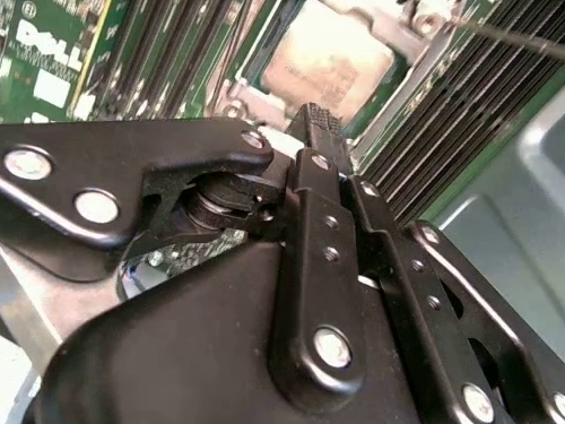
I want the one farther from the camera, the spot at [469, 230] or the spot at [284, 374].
the spot at [469, 230]

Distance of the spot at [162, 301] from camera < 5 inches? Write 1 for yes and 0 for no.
1

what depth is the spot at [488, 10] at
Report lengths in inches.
about 6.8 inches

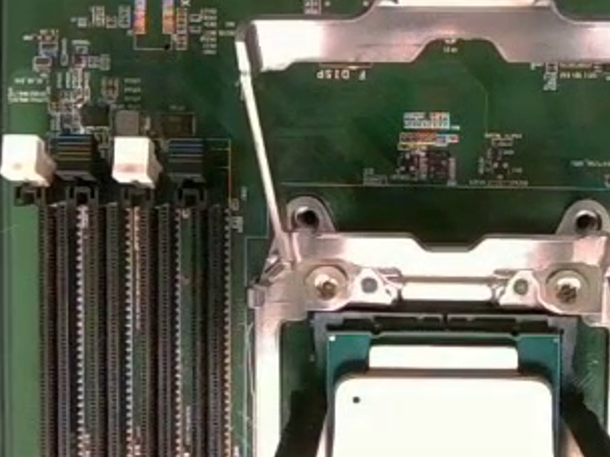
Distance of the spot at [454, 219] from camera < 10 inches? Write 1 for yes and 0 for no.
1

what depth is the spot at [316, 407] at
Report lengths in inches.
about 6.2 inches

